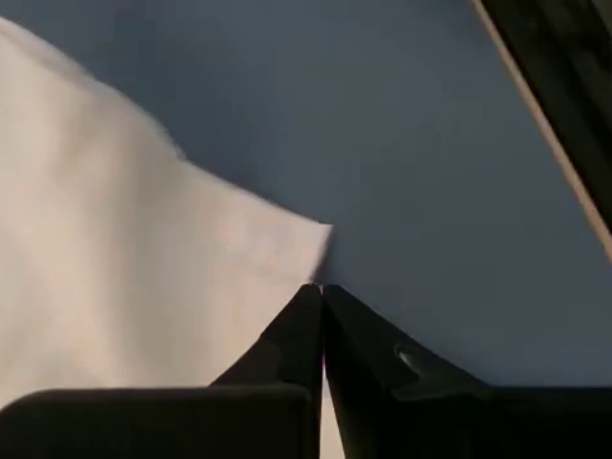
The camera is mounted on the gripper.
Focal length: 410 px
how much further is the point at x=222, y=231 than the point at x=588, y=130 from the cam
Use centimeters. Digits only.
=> 4.5
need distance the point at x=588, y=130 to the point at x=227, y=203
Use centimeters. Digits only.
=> 14.5
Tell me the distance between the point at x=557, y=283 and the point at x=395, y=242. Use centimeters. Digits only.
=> 6.0
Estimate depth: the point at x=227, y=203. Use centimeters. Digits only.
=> 19.4
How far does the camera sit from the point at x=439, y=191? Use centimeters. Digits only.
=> 16.7
